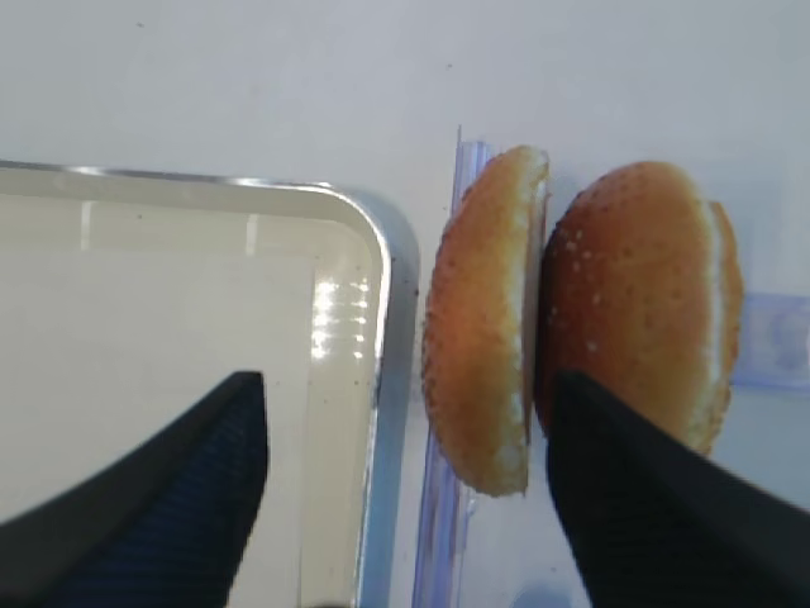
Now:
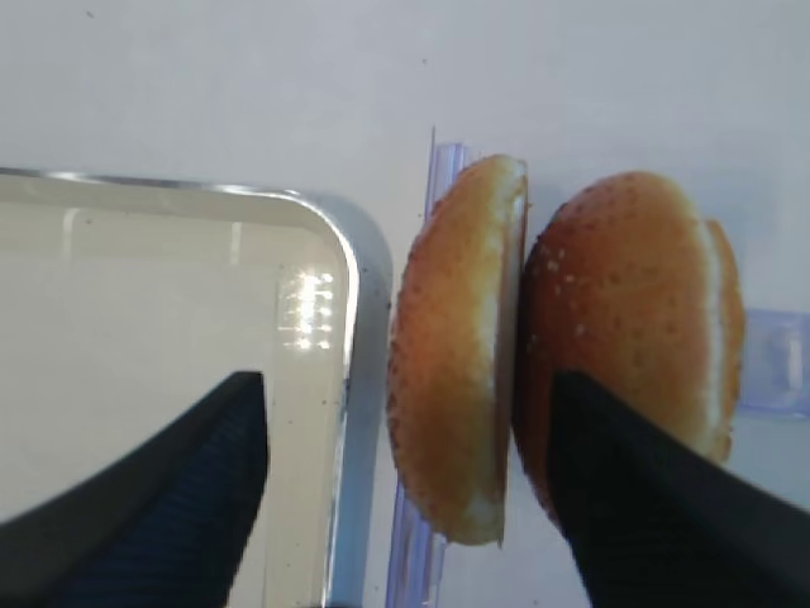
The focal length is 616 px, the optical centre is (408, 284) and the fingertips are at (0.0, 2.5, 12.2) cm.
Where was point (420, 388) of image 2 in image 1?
[454, 349]
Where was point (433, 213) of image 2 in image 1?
[463, 199]
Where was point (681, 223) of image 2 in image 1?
[686, 203]
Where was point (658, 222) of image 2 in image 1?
[666, 203]
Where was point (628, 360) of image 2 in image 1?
[638, 322]
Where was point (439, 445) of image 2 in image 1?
[472, 397]
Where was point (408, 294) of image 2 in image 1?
[442, 269]
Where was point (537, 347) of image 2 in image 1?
[557, 318]
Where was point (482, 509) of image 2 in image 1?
[510, 454]
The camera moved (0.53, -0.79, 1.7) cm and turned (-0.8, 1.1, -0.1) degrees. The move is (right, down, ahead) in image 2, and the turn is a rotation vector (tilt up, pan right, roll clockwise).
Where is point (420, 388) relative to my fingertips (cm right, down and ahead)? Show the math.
In image 1: (454, 349)
Lens distortion: small
Without the rotation = (454, 349) rotated by (0.8, -1.1, 0.1) degrees = (442, 340)
Parallax in y = 340 − 388 = -48 px
Pixels from centre = 340 − 284 = 56 px
Depth = (focal length × move down − pixels from centre × move ahead) ÷ parallax = (616 × (-0.79) − 56 × 1.7) ÷ (-48) = (-486.64 − 95.2) ÷ (-48) = -581.84 ÷ (-48) = 12.1 cm
Right of the camera = (x − centre x) × depth ÷ focal length = (420 − 408) × 12.1 ÷ 616 = 0.2 cm
Down from the camera = (y − centre y) × depth ÷ focal length = (388 − 284) × 12.1 ÷ 616 = 2.0 cm
Offset = (right, down, depth) − fingertips = (0.2, 2.0, 12.1) − (0.0, 2.5, 12.2) = (0.2, -0.5, -0.1) cm
Between the fingers? yes
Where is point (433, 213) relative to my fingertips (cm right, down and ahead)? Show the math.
In image 1: (463, 199)
Lens distortion: small
Without the rotation = (463, 199) rotated by (0.8, -1.1, 0.1) degrees = (451, 190)
Parallax in y = 190 − 213 = -23 px
Pixels from centre = 190 − 284 = -94 px
Depth = (focal length × move down − pixels from centre × move ahead) ÷ parallax = (616 × (-0.79) − (-94) × 1.7) ÷ (-23) = (-486.64 − (-159.8)) ÷ (-23) = -326.84 ÷ (-23) = 14.2 cm
Right of the camera = (x − centre x) × depth ÷ focal length = (433 − 408) × 14.2 ÷ 616 = 0.6 cm
Down from the camera = (y − centre y) × depth ÷ focal length = (213 − 284) × 14.2 ÷ 616 = -1.6 cm
Offset = (right, down, depth) − fingertips = (0.6, -1.6, 14.2) − (0.0, 2.5, 12.2) = (0.6, -4.1, 2.0) cm
Between the fingers? no
